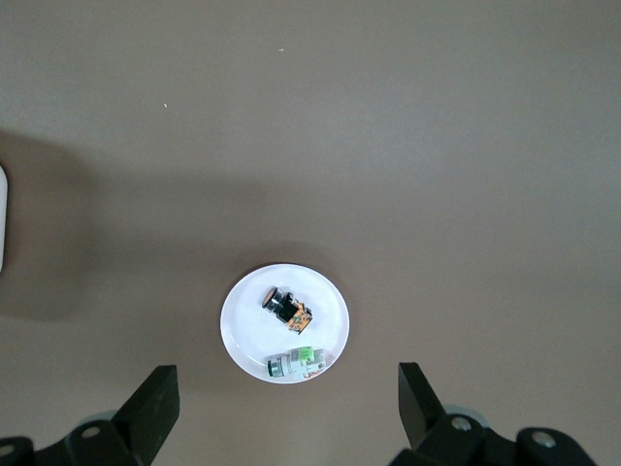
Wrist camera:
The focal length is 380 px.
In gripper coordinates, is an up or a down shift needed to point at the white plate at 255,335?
down

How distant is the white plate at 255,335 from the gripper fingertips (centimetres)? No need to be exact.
about 41 cm

